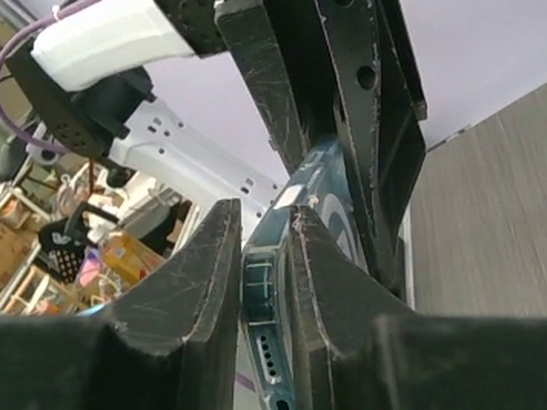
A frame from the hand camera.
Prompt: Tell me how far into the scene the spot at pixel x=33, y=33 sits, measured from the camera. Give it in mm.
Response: 520mm

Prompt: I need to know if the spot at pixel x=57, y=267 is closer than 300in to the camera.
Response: yes

